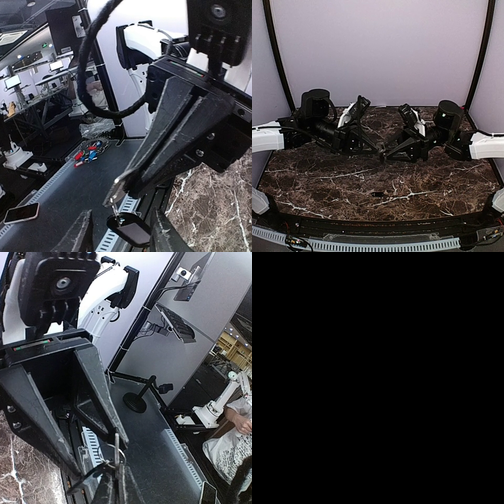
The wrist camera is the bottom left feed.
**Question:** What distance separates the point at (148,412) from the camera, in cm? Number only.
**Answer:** 77.1

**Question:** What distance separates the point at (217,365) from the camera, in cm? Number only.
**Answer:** 577.5

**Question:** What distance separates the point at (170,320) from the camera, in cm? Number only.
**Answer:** 66.3

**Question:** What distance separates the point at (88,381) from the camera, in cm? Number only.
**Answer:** 12.0

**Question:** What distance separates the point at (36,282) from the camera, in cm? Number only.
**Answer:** 6.9

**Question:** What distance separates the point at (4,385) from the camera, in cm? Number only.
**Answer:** 9.3

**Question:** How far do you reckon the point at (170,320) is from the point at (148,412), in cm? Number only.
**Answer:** 39.3

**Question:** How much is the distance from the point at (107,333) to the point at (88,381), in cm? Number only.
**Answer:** 65.3

